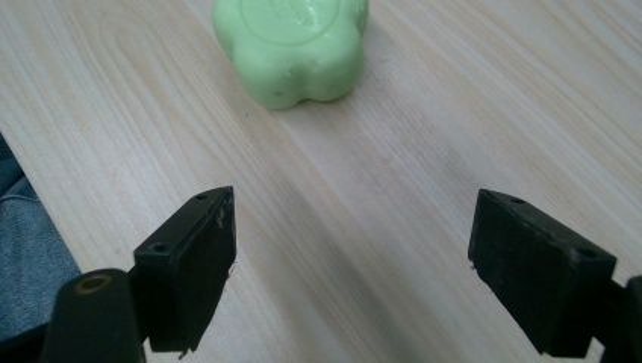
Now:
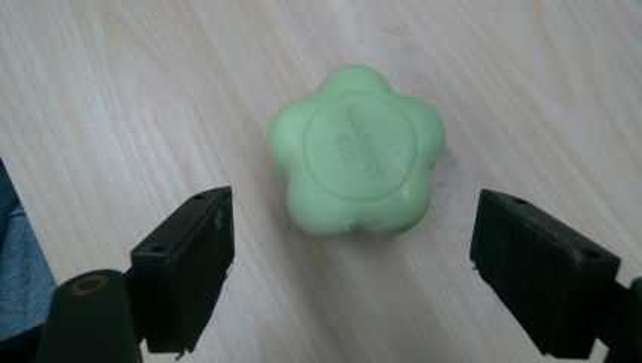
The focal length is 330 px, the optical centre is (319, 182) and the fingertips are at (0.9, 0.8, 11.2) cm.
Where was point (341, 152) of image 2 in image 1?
[273, 9]
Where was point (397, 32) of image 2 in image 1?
out of view
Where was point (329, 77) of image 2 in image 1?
out of view
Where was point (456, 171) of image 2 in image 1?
[394, 48]
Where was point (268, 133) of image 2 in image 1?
[212, 15]
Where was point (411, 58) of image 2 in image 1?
out of view
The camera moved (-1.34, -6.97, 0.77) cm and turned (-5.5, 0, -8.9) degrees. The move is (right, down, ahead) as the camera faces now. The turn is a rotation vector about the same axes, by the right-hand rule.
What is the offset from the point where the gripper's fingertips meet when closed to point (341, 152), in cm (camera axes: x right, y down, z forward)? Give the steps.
Match in image 1: (273, 9)
Lens distortion: small
Without the rotation = (273, 9) rotated by (5.5, 0, 8.9) degrees = (302, -39)
Shift in y = -39 − 152 = -191 px
Pixels from centre = -39 − 182 = -221 px
Depth = (focal length × move down − pixels from centre × move ahead) ÷ shift = (330 × (-6.97) − (-221) × 0.77) ÷ (-191) = (-2300.1 − (-170.17)) ÷ (-191) = -2129.93 ÷ (-191) = 11.2 cm
Right of the camera = (x − centre x) × depth ÷ focal length = (341 − 319) × 11.2 ÷ 330 = 0.7 cm
Down from the camera = (y − centre y) × depth ÷ focal length = (152 − 182) × 11.2 ÷ 330 = -1.0 cm
From the fingertips = (right, down, depth) − fingertips = (0.7, -1.0, 11.2) − (0.9, 0.8, 11.2) = (-0.2, -1.8, 0.0) cm
Between the fingers? maybe
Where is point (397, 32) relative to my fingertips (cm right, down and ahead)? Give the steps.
Match in image 1: out of view, so can't triangulate
Depth by eye ≈ 15.4 cm
Right of the camera = (x − centre x) × depth ÷ focal length = (397 − 319) × 15.4 ÷ 330 = 3.6 cm
Down from the camera = (y − centre y) × depth ÷ focal length = (32 − 182) × 15.4 ÷ 330 = -7.0 cm
From the fingertips = (right, down, depth) − fingertips = (3.6, -7.0, 15.4) − (0.9, 0.8, 11.2) = (2.7, -7.8, 4.2) cm
Between the fingers? no
